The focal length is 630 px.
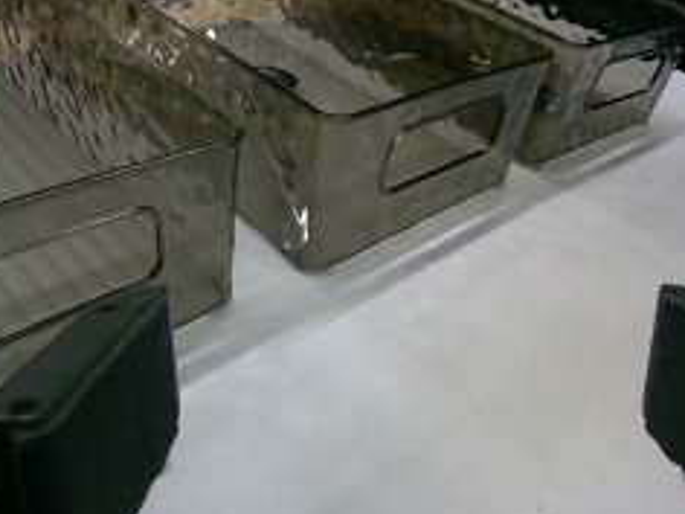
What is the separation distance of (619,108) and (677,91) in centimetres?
15.7

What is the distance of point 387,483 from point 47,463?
15.6cm

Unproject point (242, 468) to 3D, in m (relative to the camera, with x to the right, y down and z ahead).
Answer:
(-0.032, 0.068, 0.200)

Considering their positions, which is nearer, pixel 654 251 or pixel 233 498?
pixel 233 498

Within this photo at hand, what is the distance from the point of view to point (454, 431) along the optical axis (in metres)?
0.22

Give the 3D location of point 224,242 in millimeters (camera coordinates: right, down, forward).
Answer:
(-43, -5, 232)

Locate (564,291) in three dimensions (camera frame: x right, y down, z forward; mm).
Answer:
(105, 16, 293)

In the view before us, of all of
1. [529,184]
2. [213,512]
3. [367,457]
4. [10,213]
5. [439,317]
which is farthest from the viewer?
[529,184]

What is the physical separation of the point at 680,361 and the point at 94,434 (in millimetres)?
78

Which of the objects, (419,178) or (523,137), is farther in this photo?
(523,137)

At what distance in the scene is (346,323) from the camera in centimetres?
25.7

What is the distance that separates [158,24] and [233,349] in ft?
0.51

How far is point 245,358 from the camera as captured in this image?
236 mm

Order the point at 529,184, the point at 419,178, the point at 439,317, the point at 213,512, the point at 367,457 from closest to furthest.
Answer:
the point at 213,512 → the point at 367,457 → the point at 439,317 → the point at 419,178 → the point at 529,184

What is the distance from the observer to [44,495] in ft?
0.21

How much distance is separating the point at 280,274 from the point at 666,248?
21.0cm

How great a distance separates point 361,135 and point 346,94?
0.19m

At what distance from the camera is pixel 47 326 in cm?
19.7

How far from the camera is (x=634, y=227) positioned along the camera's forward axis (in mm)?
345

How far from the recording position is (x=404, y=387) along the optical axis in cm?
23.5

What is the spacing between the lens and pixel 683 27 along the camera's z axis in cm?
39.9

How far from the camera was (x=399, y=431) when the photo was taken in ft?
0.72
